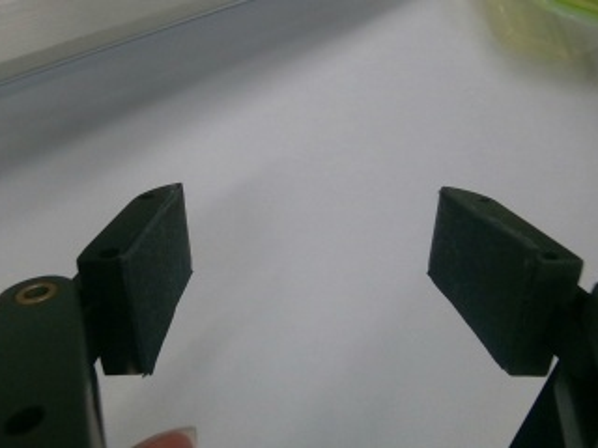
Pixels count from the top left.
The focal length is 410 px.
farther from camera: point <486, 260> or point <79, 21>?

point <79, 21>

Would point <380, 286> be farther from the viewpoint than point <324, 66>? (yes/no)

no

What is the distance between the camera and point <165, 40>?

9.1 inches

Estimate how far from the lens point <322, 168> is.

9.0 inches

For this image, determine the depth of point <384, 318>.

7.8 inches

